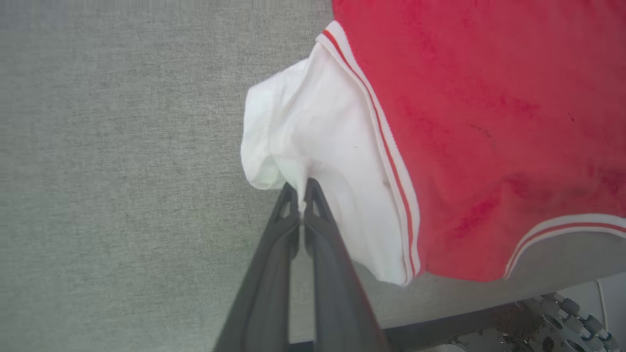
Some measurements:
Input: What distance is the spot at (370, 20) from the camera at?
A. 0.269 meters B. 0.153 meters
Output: B
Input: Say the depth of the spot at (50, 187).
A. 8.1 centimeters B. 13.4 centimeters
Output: B
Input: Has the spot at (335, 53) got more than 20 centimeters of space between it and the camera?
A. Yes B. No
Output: B
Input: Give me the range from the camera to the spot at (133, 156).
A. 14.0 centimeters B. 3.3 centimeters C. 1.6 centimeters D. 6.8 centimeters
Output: A
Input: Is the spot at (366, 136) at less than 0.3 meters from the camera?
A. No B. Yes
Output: B
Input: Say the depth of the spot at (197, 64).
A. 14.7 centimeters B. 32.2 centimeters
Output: A
